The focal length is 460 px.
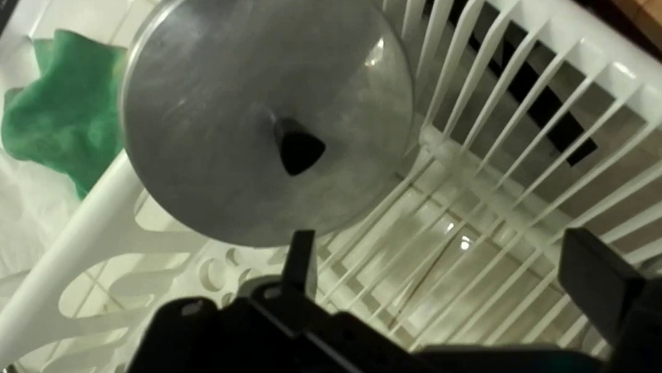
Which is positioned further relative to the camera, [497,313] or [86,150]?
[86,150]

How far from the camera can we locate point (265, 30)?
0.22 meters

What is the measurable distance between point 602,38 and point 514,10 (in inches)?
1.60

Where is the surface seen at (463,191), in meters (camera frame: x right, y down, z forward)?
(0.088, 0.004, 0.298)

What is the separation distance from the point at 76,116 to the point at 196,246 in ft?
0.52

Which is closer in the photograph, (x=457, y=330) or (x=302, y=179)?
(x=302, y=179)

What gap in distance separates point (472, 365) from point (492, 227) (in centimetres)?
21.5

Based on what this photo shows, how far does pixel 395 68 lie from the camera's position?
0.826 ft

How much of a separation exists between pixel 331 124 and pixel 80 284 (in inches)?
11.75

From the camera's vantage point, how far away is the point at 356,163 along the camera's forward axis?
0.27 meters

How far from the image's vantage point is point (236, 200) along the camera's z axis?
25.3 centimetres

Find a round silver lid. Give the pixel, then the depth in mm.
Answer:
(254, 68), 224 mm

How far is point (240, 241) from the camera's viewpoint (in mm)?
267

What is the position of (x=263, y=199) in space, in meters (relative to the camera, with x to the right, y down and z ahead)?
(-0.037, 0.007, 0.257)

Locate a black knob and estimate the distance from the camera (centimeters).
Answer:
[299, 150], 20.9 centimeters

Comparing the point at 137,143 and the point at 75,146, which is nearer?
the point at 137,143

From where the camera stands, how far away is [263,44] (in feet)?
0.73

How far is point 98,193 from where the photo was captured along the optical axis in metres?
0.26

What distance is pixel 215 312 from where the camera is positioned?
0.11 m
